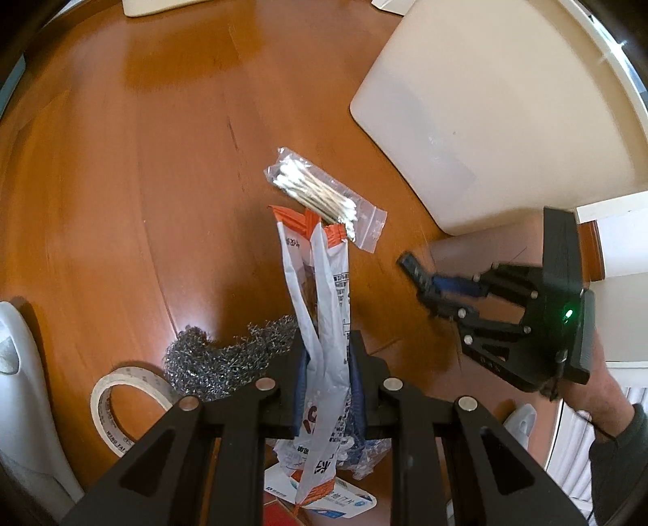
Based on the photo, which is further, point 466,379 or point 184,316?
point 466,379

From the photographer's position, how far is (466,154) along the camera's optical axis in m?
0.18

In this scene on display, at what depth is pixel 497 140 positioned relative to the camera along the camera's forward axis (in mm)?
141

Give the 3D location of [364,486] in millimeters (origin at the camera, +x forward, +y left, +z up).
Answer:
(200, -47, -238)

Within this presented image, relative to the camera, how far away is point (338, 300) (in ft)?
0.35

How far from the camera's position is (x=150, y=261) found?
16.5 centimetres

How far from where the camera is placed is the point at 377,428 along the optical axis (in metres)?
0.07

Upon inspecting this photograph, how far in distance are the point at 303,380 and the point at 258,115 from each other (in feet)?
0.77

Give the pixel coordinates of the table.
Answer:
(122,182)

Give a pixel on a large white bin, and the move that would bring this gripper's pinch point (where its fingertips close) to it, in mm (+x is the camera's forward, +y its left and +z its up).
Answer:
[506,105], offset (-17, -135, 156)

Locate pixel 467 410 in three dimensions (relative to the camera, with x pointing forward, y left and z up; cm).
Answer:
(6.1, -4.6, -4.4)

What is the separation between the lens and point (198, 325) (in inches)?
6.84

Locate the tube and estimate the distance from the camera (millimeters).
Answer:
(409, 263), 233 millimeters

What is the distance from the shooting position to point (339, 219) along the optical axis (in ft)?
0.71

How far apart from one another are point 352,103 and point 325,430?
287 millimetres

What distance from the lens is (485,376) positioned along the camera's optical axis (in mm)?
276

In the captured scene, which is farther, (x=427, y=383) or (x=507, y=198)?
(x=427, y=383)

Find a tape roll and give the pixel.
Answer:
(122, 409)

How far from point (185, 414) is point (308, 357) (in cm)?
5.8

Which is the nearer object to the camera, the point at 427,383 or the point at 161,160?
the point at 161,160

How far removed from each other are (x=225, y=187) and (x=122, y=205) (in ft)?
0.32
